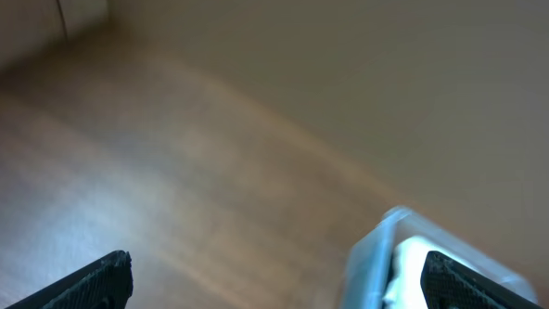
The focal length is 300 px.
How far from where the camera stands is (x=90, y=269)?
3.06 inches

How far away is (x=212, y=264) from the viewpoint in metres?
0.47

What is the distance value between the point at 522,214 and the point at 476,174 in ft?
0.44

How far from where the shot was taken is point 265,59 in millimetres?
581

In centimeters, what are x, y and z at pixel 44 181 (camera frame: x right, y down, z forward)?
(-35.0, 4.1, 45.8)

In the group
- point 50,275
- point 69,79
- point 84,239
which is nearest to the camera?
point 50,275

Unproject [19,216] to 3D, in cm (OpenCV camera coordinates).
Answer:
(-36.0, 8.7, 42.4)

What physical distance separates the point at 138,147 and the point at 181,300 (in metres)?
0.27

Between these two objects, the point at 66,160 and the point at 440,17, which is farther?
the point at 66,160

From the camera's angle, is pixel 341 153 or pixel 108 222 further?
pixel 341 153

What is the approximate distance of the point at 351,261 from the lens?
0.55m

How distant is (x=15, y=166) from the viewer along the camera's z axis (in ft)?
1.50

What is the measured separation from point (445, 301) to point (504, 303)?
22mm

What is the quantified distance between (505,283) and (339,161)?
0.36 meters

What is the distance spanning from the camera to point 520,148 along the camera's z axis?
1.579ft

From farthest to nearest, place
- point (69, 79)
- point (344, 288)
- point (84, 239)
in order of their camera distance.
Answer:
point (69, 79)
point (344, 288)
point (84, 239)

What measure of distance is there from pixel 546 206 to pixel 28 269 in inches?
33.09

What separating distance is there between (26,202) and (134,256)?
172mm

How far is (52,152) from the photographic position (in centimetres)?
48.5

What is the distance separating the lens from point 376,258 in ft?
1.42

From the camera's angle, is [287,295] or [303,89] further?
[303,89]

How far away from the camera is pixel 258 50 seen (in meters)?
0.57

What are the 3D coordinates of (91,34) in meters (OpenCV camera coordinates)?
(-0.387, -0.253, 0.641)
